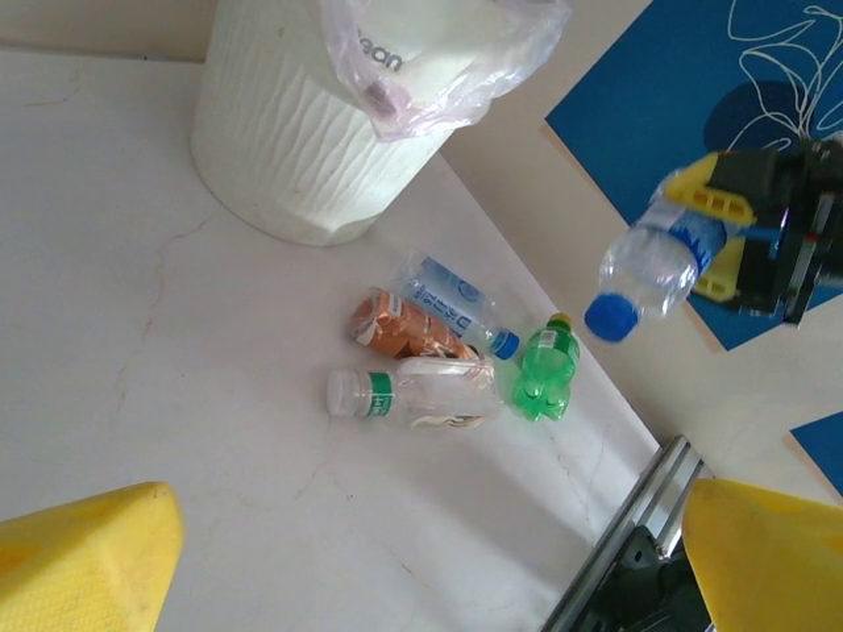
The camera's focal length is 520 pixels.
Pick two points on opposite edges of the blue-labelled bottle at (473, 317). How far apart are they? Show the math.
True span ~ 15.8 cm
Endpoints: (402, 267), (516, 347)
Apparent span = sqrt((516 - 402)**2 + (347 - 267)**2) = 139 px
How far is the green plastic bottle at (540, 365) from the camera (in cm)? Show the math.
True span ~ 5.7 cm
Endpoints: (523, 362), (573, 373)
Apparent span = sqrt((573 - 523)**2 + (373 - 362)**2) = 51 px
Depth = focal length * true span / apparent span = 520 * 5.7 / 51 = 58.1 cm
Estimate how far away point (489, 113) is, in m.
0.821
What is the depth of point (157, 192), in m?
0.480
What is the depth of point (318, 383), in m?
0.466
